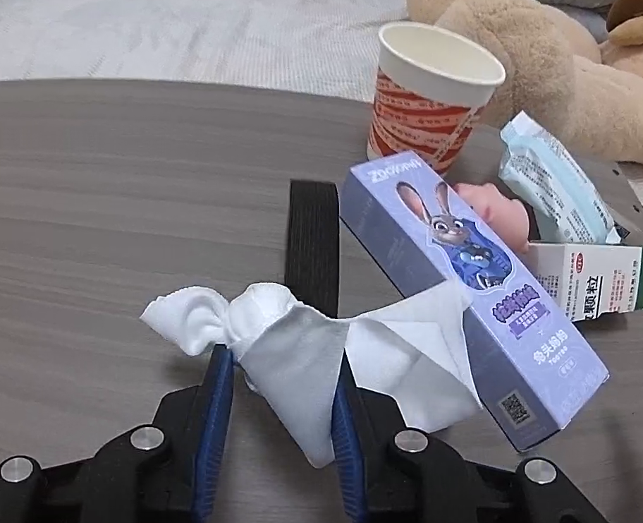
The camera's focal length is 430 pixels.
Any idea how far the cup near (x=427, y=94) is from the tissue near (x=300, y=363)? [centimeters]
Roughly 14.8 centimeters.
Estimate the camera's range to the cup near (x=427, y=94). [centimeters]
Roughly 19.6 centimeters.
Between point (x=90, y=489) and point (x=201, y=200), what's the distance? [centimeters]
Roughly 17.6 centimeters.
how far away is the tissue near (x=300, y=363) from the camera in this shot
[centimeters]
Roughly 11.3 centimeters.
